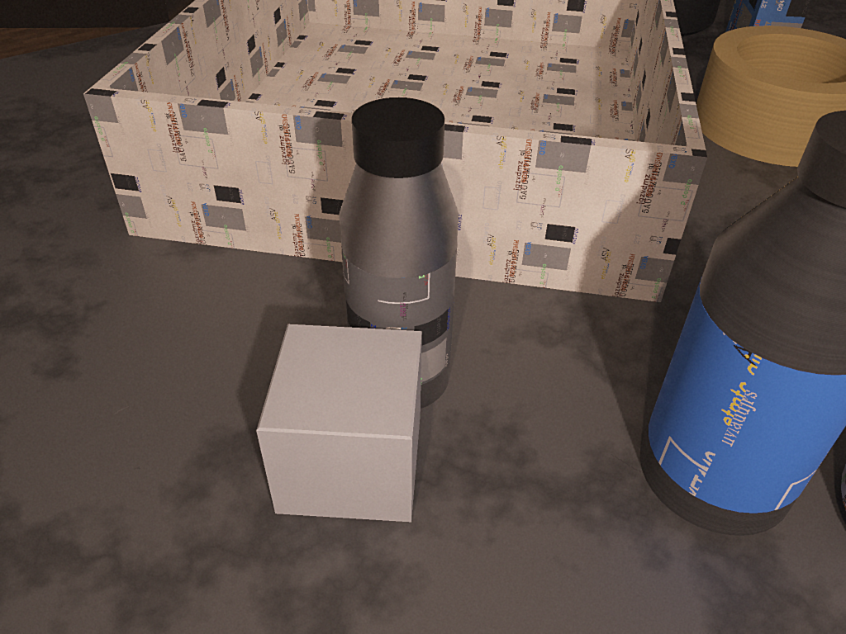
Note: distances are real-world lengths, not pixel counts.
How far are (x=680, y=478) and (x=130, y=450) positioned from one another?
0.680ft

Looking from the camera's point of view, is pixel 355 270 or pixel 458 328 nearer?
pixel 355 270

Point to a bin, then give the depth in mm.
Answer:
(444,61), 547 mm

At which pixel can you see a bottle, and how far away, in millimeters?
(401, 231), 236 millimeters

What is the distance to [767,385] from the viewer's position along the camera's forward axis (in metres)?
0.207

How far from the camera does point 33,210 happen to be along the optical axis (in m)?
0.399

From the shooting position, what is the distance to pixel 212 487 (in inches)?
10.54

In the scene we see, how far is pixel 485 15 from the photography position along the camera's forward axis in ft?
1.875

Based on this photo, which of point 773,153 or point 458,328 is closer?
point 458,328

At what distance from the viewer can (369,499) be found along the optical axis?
0.818ft

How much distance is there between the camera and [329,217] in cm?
35.1

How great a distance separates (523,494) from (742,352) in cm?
9.9

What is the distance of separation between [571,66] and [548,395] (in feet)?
1.096

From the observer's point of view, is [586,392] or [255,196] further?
[255,196]

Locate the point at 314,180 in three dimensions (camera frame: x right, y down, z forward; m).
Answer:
(-0.051, -0.065, 0.338)

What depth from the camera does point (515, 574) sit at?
244 millimetres

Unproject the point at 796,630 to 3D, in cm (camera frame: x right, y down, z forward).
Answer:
(12.1, 10.2, 23.1)

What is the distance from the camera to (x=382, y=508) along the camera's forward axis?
253mm

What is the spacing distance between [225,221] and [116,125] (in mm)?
67
